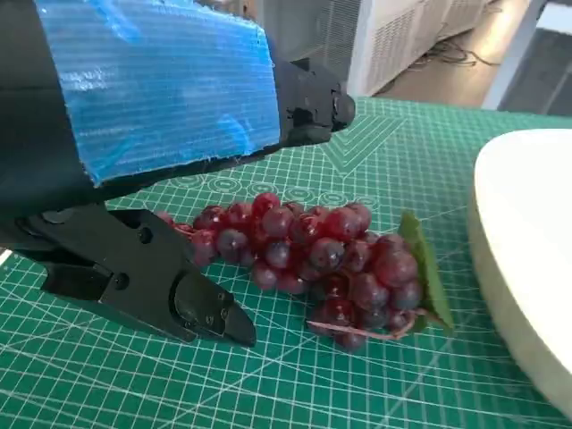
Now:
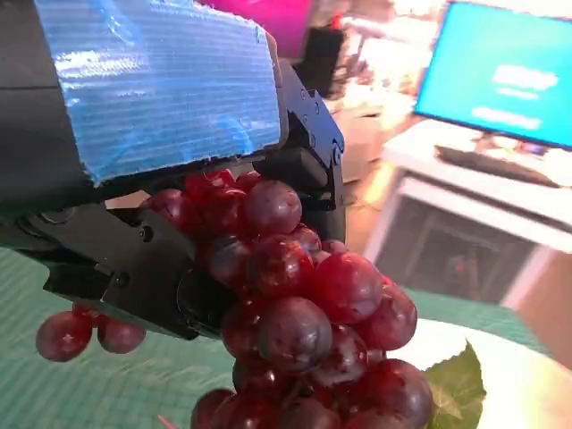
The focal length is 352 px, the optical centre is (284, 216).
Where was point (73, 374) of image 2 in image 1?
[239, 196]
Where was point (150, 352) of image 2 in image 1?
[297, 180]
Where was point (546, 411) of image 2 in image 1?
out of view
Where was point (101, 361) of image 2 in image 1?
[258, 187]
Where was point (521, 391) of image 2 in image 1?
out of view
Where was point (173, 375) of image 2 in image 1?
[321, 197]
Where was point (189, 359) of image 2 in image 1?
[332, 186]
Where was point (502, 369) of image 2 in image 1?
out of view
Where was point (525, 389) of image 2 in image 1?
out of view
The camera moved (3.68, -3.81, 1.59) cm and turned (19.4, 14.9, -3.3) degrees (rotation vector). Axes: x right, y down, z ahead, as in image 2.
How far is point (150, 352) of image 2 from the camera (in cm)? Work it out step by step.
In image 1: (297, 180)
Lens distortion: small
With the camera's turn undone = (297, 180) rotated by (-19.4, -14.9, 3.3) degrees = (201, 300)
Shift in y = 300 - 352 = -52 px
Pixels from centre = 300 - 216 = 84 px
Depth = (focal length * move down - pixels from centre * move ahead) / shift = (352 * (-3.81) - 84 * 1.59) / (-52) = (-1341.12 - 133.56) / (-52) = -1474.68 / (-52) = 28.4 cm
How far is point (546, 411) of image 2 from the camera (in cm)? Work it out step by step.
In image 1: out of view, so can't triangulate
Depth by eye ~ 28.8 cm
